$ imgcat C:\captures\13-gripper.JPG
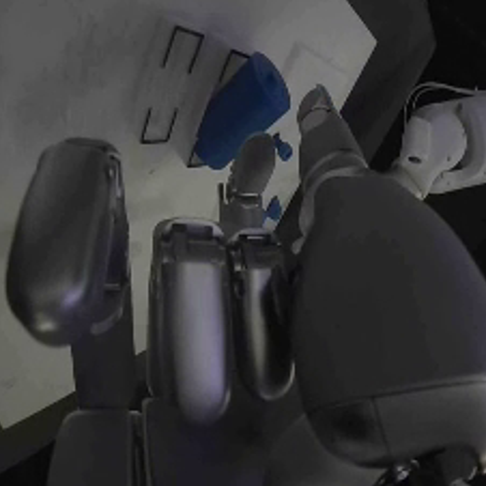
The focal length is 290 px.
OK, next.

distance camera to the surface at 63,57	0.104 metres.
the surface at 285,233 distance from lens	0.473 metres.
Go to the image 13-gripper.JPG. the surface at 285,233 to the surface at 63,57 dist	0.402 metres.
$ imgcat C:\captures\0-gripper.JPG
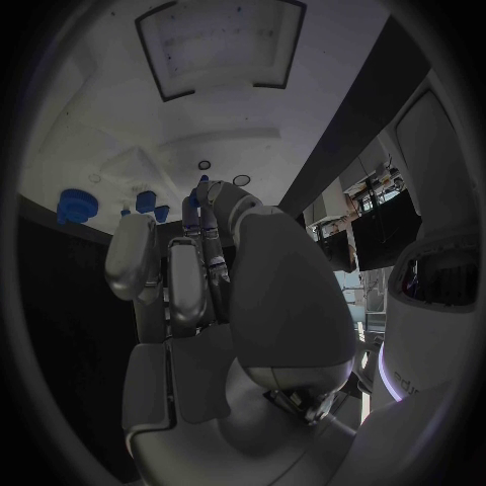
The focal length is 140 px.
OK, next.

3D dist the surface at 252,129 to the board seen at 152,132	0.082 metres.
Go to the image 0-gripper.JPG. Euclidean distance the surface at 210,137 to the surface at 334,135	0.127 metres.
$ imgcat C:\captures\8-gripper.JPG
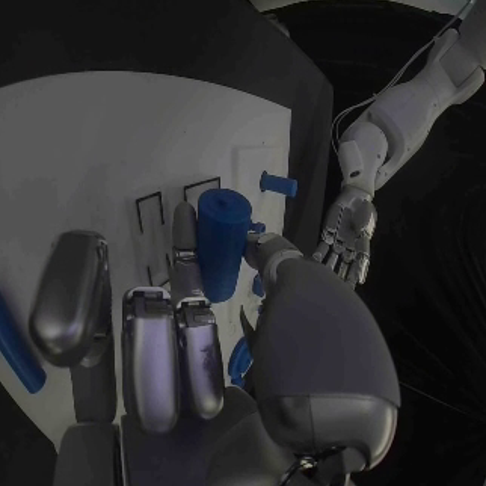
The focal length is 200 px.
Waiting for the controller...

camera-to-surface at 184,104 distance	0.142 metres.
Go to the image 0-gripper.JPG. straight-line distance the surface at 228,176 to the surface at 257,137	0.054 metres.
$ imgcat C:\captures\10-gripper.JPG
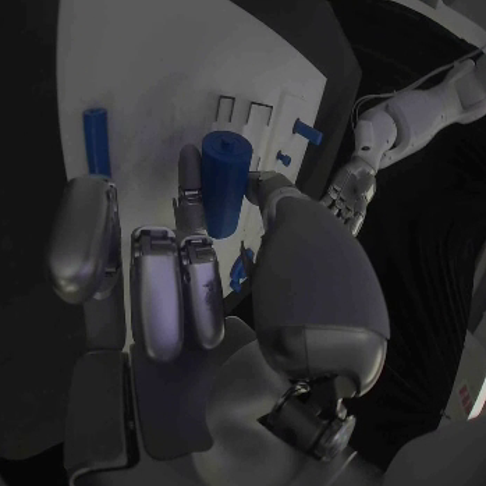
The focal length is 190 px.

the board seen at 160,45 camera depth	0.085 metres.
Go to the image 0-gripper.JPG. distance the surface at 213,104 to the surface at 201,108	0.008 metres.
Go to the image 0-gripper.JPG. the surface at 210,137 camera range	0.098 metres.
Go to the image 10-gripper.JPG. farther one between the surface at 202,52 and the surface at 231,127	The surface at 231,127.
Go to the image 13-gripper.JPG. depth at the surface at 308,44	0.211 metres.
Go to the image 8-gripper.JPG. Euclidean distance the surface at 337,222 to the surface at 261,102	0.206 metres.
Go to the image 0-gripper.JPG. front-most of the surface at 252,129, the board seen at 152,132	The board seen at 152,132.
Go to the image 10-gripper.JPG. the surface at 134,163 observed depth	0.116 metres.
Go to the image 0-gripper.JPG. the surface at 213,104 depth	0.077 metres.
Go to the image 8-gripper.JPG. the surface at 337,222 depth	0.335 metres.
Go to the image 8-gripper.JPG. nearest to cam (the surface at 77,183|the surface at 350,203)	The surface at 77,183.
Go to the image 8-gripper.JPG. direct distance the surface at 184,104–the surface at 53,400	0.198 metres.
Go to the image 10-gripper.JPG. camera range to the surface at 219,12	0.098 metres.
